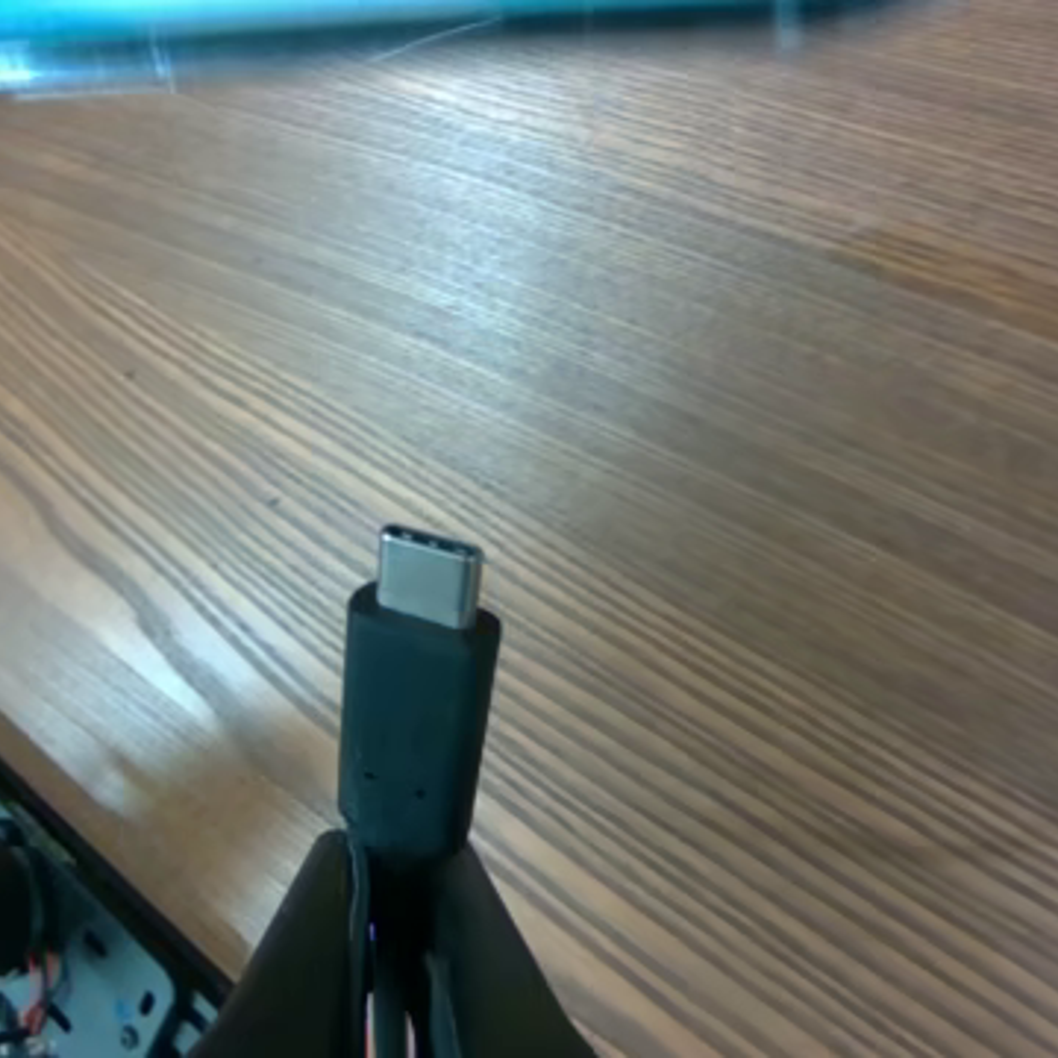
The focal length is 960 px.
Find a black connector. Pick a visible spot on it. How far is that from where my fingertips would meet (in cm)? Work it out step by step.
Where the fingertips would meet: at (394, 876), depth ~ 9.5 cm
Black connector: at (421, 633), depth ~ 7.9 cm
Forward = object depth - fingertip depth = 7.9 - 9.5 = -1.6 cm
Right of the fingertips ~ 0.2 cm
Down from the fingertips ~ -2.6 cm
Total distance = sqrt(forward**2 + right**2 + down**2) = sqrt((-1.6)**2 + 0.2**2 + (-2.6)**2) = 3.1 cm
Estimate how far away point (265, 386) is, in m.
0.405
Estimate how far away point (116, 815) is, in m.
0.423
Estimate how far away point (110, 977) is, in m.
0.383
